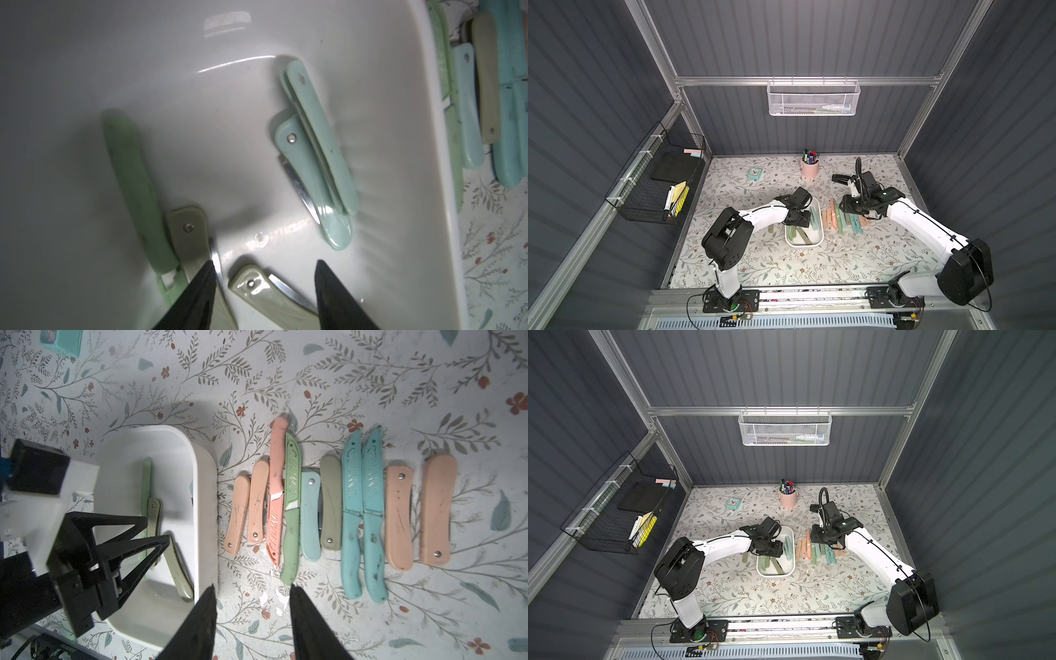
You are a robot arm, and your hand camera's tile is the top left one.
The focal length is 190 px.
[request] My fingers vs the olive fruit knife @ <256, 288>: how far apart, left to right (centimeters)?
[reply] 0.5 to the left
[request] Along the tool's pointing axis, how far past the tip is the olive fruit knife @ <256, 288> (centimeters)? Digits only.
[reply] 1.7
